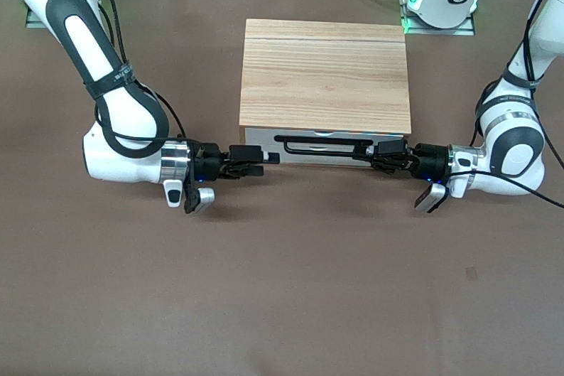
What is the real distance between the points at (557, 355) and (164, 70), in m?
1.13
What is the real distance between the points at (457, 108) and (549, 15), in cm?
48.2
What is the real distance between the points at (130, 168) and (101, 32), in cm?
23.9
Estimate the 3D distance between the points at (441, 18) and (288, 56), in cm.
51.8
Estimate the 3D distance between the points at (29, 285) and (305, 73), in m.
0.77
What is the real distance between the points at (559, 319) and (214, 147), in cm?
84.4
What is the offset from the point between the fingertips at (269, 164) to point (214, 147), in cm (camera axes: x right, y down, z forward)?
-10.7, -2.9, -6.4
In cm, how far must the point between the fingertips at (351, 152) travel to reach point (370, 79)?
15.6
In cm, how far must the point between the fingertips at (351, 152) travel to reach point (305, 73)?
19.1
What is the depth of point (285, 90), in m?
0.96
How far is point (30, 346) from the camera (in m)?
1.00
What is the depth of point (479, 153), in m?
0.91
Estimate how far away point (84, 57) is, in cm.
65.8
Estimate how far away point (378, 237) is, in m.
1.08
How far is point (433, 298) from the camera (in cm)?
102.6
